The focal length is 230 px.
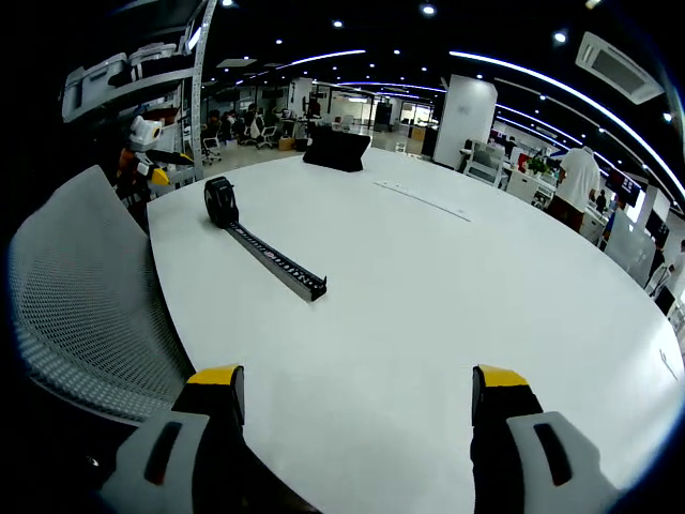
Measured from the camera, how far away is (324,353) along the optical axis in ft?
0.683

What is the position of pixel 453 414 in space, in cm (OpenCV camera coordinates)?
(9.4, 14.0, 16.0)

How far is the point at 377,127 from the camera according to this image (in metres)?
5.228

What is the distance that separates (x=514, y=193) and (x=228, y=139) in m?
5.841

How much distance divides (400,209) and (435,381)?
15.52 inches

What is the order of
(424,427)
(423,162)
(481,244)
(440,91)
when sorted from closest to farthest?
(424,427)
(481,244)
(423,162)
(440,91)

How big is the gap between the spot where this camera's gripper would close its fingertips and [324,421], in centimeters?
7.9

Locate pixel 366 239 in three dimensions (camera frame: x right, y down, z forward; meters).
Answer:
(0.026, -0.040, 0.381)

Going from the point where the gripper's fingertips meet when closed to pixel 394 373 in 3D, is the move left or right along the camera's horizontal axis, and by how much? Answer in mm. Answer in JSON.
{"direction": "right", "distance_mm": 37}

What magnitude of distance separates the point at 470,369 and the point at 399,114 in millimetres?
6617

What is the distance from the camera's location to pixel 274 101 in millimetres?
4878

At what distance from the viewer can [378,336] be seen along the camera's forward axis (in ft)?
0.755

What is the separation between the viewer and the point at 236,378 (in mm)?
87

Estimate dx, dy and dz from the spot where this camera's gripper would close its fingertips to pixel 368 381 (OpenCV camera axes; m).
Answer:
(0.012, 0.047, 0.062)

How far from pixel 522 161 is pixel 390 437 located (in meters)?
3.962

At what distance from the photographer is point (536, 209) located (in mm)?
788

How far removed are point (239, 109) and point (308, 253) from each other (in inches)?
256.92

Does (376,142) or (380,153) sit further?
(376,142)

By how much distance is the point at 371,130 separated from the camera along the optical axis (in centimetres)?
522.3

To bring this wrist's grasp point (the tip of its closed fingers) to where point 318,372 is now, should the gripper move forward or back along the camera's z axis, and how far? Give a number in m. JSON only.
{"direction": "forward", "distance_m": 0.066}

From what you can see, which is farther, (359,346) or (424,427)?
(359,346)

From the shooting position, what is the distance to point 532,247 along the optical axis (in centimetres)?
45.1

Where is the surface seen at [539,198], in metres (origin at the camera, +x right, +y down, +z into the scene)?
(2.703, -0.923, 2.319)

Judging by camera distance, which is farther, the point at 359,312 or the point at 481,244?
the point at 481,244

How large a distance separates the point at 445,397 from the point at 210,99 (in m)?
6.794

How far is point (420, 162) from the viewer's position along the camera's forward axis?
1.045m

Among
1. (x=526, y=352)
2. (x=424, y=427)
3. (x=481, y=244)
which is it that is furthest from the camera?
(x=481, y=244)
